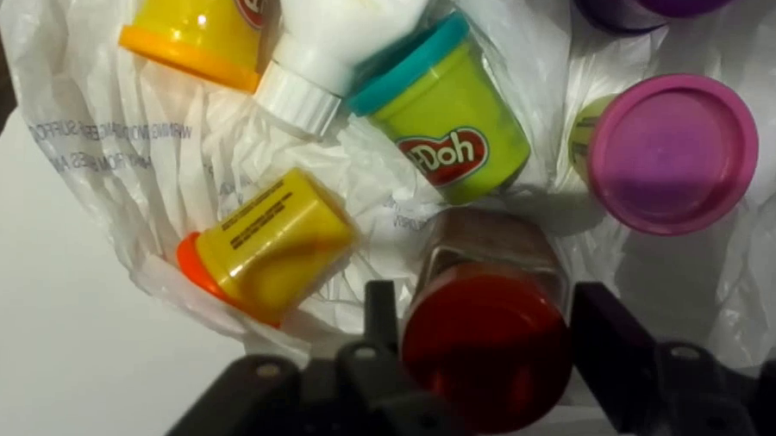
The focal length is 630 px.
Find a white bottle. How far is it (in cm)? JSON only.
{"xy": [347, 19], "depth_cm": 21.8}
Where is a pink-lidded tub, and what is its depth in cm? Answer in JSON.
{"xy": [669, 157], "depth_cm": 20.4}
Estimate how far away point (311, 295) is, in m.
0.255
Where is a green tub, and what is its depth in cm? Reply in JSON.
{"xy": [459, 115], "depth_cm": 21.5}
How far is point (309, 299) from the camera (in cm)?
25.8
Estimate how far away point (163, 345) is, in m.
0.296
